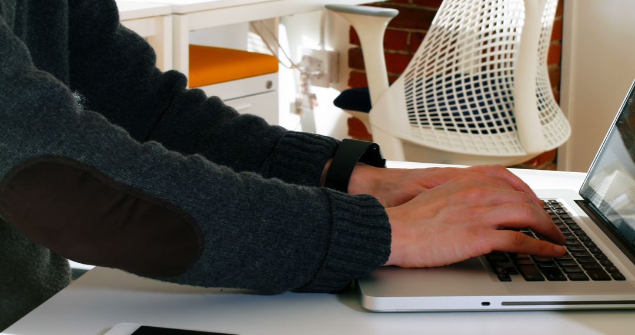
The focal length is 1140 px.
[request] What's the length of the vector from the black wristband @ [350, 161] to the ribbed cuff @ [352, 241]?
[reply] approx. 15.7 centimeters
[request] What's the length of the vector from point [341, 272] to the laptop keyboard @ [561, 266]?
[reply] approx. 19.7 centimeters
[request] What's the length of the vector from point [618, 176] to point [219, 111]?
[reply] approx. 39.6 centimeters
